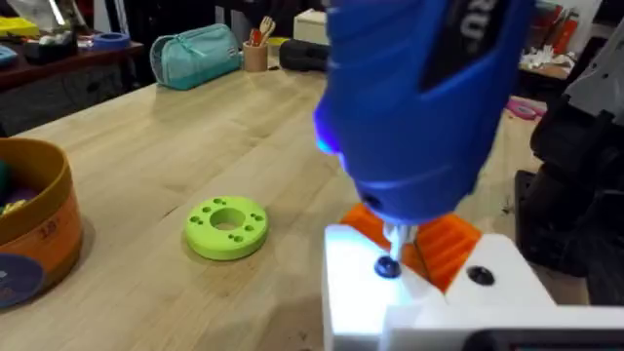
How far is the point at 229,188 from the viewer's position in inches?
18.24

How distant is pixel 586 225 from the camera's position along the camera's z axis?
386 mm

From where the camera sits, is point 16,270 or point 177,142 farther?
point 177,142

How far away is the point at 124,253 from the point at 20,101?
2.98 meters

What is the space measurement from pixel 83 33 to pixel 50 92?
1.79 meters

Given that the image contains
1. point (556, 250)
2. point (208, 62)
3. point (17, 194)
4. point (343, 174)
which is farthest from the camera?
point (208, 62)

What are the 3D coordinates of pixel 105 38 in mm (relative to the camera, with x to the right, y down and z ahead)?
(-764, -528, 1332)

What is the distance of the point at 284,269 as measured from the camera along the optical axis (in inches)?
14.16

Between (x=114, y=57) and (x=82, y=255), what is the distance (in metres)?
1.13

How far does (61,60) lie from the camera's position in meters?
1.13

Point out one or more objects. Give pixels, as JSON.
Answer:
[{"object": "screw", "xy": [387, 266]}, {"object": "white holder", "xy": [409, 292]}]

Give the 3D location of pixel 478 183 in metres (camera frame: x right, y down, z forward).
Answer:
(0.248, 0.007, 0.522)

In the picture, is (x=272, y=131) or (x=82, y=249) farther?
(x=272, y=131)

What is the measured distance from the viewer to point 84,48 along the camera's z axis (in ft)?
4.00

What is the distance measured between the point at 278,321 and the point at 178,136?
36.7 centimetres

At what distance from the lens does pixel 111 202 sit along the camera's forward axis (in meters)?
0.42

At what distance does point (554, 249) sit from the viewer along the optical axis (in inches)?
15.34

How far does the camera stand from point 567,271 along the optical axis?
0.38 meters
